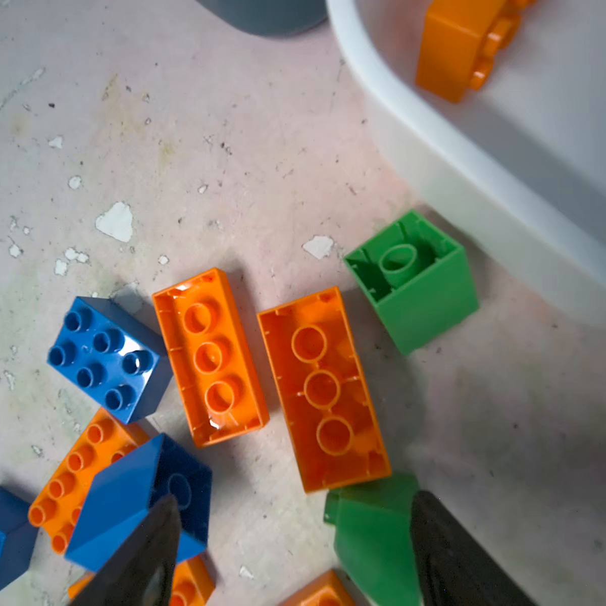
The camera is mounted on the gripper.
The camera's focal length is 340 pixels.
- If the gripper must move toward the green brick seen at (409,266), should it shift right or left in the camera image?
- Right.
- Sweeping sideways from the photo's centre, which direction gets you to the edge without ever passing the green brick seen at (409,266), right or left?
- Left.
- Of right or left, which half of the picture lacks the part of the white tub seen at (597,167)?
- Left.
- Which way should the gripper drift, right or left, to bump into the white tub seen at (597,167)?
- Right.
